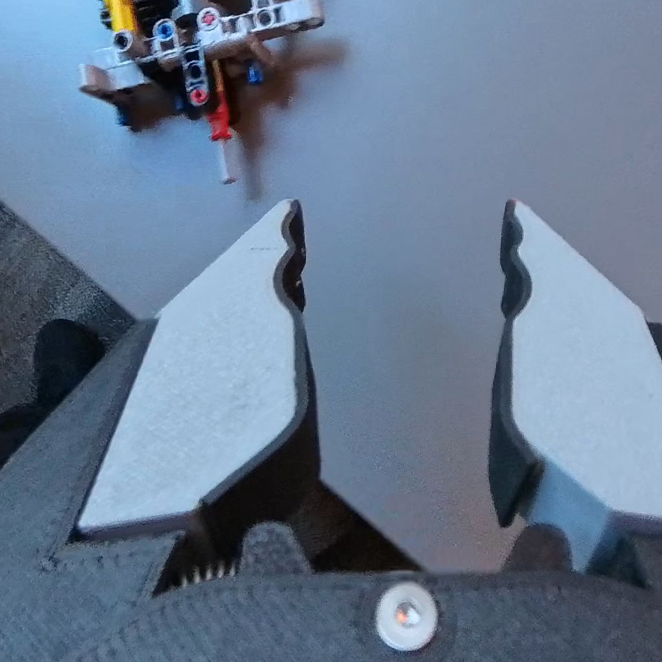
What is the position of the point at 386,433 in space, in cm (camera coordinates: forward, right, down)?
(18.8, 2.1, 3.4)

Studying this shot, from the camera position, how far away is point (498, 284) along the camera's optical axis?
174 mm

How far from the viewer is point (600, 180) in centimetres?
16.1

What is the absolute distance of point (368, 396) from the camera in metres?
0.189

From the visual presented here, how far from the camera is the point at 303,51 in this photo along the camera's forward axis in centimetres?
18.5

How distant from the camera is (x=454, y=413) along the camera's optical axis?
181 millimetres

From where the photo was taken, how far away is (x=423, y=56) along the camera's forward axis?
6.83 inches

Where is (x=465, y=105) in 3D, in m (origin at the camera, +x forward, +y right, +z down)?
(0.171, 0.048, -0.080)

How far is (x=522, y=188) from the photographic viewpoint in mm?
169

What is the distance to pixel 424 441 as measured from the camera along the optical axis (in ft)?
0.607

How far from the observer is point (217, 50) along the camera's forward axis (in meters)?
0.169

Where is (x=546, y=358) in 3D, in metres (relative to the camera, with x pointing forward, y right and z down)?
(0.082, 0.035, 0.004)

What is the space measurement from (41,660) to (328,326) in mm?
139
